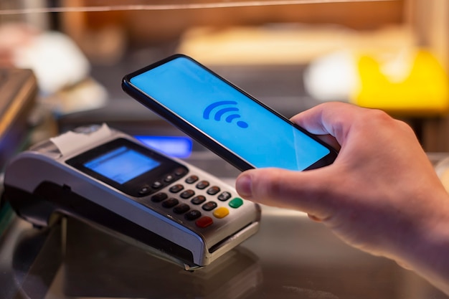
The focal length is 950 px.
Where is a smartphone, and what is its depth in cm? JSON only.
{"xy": [225, 117], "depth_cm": 59.9}
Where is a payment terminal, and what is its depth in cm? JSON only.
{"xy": [129, 195], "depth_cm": 60.3}
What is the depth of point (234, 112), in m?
0.607
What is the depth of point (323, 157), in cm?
58.6
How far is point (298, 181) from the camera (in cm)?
52.5
